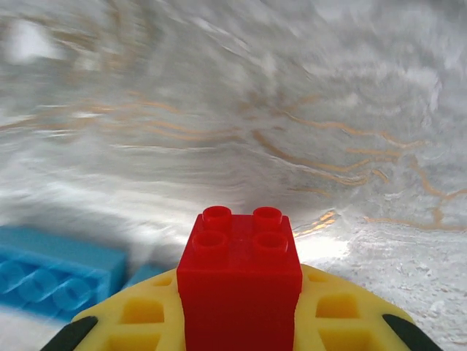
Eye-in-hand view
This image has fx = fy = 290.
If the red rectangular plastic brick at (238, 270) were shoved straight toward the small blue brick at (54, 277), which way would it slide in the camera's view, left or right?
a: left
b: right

a

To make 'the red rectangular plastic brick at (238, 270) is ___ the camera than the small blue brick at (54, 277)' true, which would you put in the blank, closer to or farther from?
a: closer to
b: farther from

a

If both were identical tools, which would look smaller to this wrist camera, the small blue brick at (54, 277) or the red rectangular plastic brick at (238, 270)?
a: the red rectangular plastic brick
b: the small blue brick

b

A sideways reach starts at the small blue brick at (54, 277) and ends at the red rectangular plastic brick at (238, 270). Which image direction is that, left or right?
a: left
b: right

b

